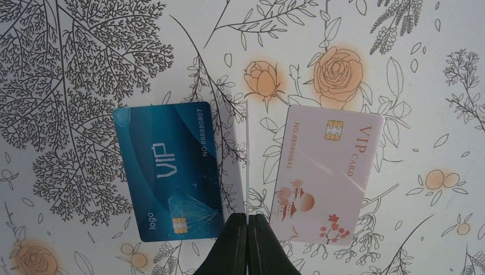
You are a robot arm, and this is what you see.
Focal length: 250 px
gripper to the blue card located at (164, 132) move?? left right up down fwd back left: 1.8 in, up: 0.6 in, forward: 2.1 in
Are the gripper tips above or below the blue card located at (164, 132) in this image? below
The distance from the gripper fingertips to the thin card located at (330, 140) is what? ~2.8 in
